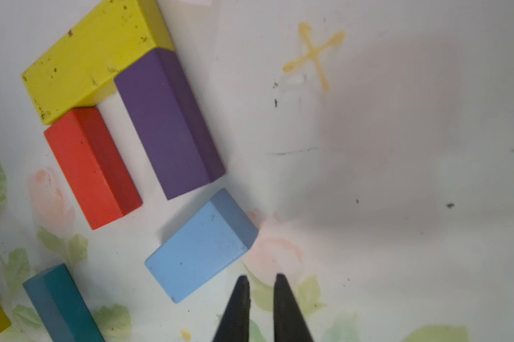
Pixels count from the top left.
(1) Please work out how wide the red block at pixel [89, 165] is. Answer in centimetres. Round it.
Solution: 3 cm
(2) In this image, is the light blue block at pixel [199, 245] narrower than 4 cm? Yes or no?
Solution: Yes
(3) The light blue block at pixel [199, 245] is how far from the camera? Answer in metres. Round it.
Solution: 0.12 m
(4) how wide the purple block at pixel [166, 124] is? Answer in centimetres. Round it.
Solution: 3 cm
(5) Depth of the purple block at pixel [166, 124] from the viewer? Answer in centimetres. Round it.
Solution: 11 cm
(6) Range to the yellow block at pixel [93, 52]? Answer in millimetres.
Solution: 112 mm
